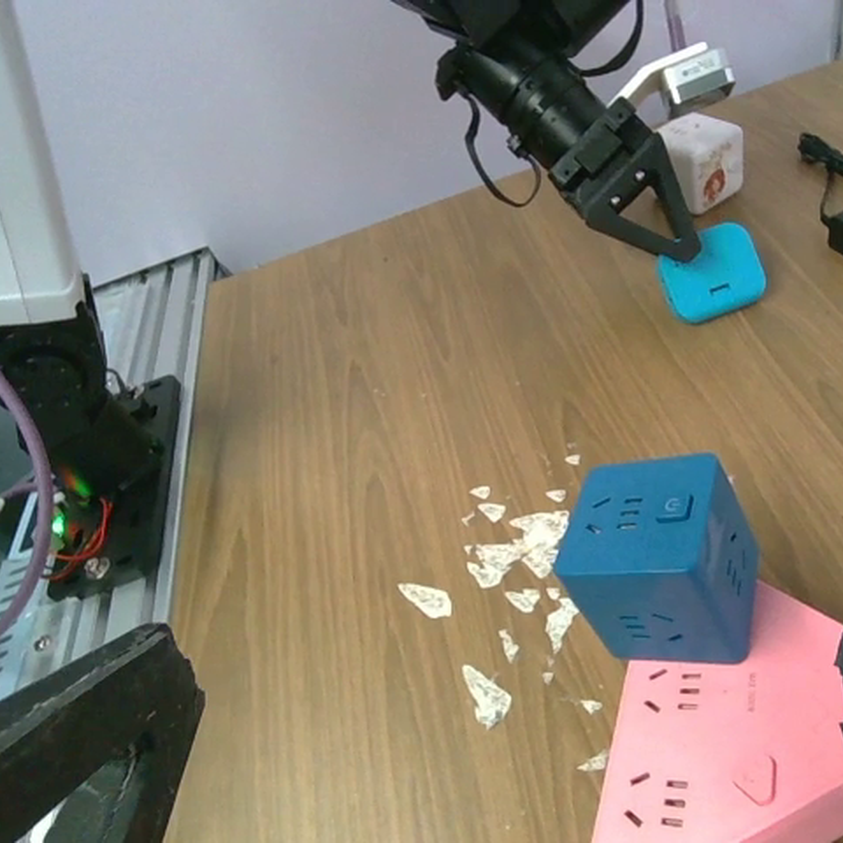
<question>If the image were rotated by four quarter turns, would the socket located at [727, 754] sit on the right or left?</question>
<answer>right</answer>
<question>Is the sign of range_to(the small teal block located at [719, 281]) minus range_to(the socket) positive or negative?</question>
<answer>positive</answer>
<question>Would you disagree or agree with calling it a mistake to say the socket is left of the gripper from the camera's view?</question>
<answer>agree</answer>
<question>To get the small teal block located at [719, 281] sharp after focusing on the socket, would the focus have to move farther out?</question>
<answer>yes</answer>
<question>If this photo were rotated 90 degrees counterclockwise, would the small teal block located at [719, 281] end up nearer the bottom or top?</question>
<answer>top</answer>
